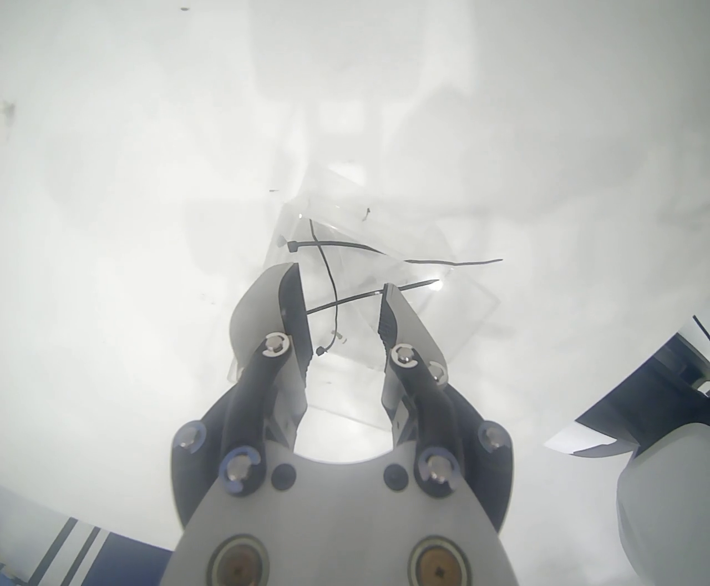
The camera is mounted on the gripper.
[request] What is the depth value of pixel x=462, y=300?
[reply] about 0.155 metres
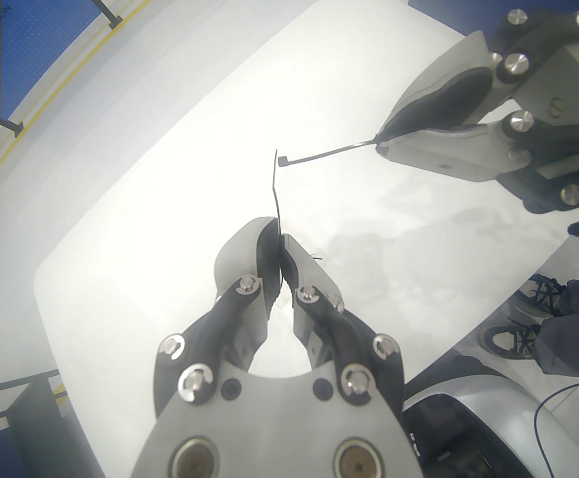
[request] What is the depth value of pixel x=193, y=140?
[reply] about 0.426 metres
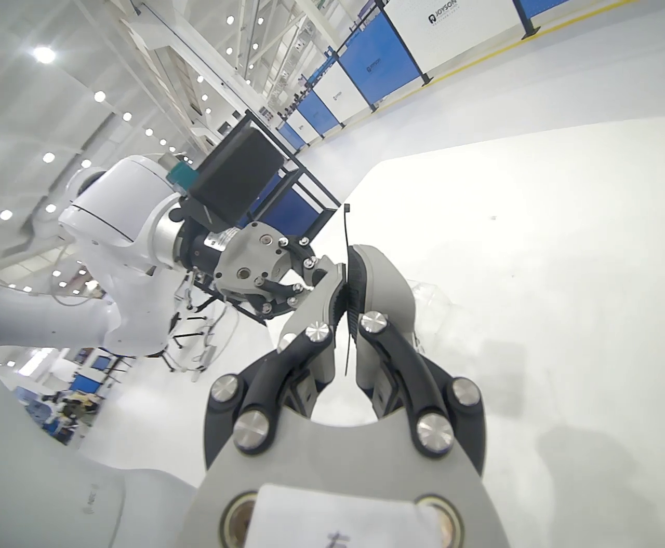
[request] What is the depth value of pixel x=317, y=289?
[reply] about 0.109 metres
